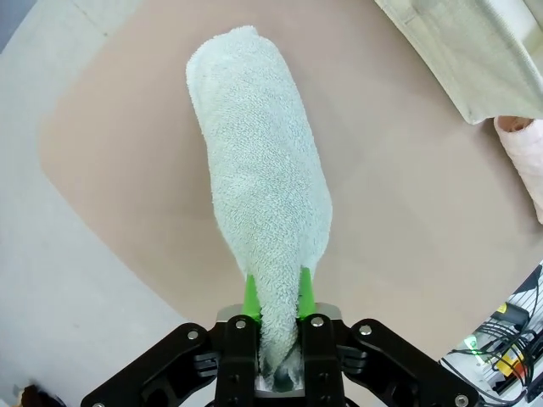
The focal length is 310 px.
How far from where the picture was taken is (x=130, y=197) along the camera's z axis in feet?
0.984

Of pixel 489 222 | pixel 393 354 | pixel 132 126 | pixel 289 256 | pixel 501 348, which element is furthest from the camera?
pixel 501 348

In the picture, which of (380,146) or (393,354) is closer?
(393,354)

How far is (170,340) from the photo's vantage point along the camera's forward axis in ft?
0.325

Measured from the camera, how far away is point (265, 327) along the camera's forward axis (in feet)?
0.383

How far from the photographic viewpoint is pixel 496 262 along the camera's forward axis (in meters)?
0.332

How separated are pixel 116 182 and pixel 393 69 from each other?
0.305 meters

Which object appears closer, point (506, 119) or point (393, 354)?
point (393, 354)

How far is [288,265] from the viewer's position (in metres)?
0.134

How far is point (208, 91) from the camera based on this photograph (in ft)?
0.641

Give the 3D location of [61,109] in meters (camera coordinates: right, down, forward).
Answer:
(-0.228, -0.106, 0.270)

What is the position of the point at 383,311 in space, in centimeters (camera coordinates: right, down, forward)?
(13.9, 12.9, 34.5)

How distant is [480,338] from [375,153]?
0.542 metres

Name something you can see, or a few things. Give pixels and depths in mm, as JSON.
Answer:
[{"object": "pale teal-green cone towel", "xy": [259, 174], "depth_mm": 154}]

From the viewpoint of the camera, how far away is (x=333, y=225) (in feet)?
1.021

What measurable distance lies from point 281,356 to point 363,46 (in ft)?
0.901

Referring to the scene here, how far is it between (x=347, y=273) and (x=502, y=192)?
0.737 feet

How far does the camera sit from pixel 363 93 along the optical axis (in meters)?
0.274
